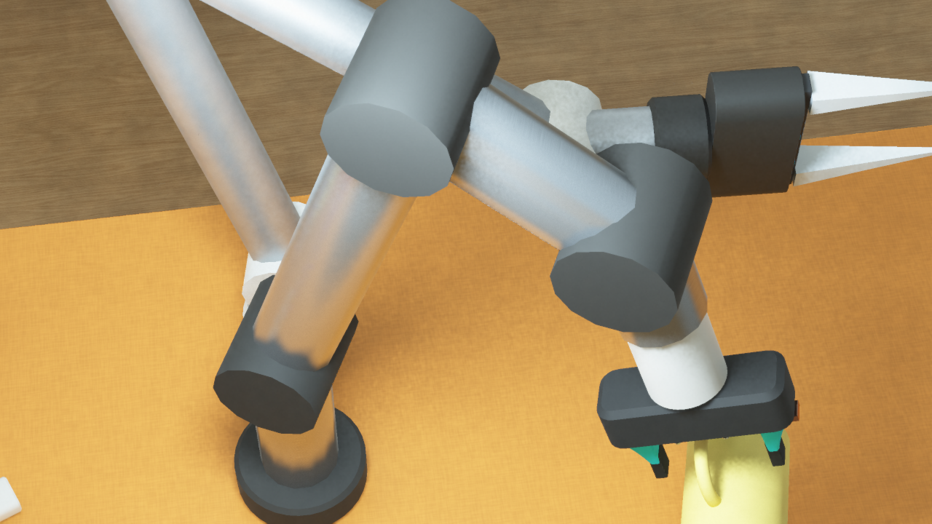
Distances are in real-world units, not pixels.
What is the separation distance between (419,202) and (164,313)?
0.843 feet

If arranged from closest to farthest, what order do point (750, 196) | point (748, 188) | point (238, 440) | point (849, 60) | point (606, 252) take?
point (606, 252) < point (748, 188) < point (238, 440) < point (750, 196) < point (849, 60)

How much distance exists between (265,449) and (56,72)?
1.268 metres

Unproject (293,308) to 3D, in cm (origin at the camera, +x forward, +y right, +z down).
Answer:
(131.7, -12.0, 3.2)

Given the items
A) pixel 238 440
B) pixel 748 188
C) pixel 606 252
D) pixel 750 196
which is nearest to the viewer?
pixel 606 252

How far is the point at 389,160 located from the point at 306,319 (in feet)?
0.775

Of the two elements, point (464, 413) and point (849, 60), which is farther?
point (849, 60)

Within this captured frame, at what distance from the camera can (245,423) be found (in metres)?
1.618

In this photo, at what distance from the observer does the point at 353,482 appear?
5.078 feet

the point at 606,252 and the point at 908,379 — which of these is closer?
the point at 606,252

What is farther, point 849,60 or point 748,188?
point 849,60

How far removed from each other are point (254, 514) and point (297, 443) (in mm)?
112

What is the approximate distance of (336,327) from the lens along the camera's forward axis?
1335 mm

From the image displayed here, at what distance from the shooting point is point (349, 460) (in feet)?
5.112

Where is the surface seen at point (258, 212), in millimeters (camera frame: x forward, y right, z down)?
(1492, -163, -39)

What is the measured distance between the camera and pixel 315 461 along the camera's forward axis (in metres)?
1.516

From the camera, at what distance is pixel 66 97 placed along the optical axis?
102.82 inches

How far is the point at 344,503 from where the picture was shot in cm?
154.8

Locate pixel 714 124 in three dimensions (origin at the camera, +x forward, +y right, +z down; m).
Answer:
(1.335, 0.175, -0.097)

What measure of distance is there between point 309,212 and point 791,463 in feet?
1.832

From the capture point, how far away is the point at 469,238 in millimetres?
1731

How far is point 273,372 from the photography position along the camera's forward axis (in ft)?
4.518

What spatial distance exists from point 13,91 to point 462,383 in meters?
1.206
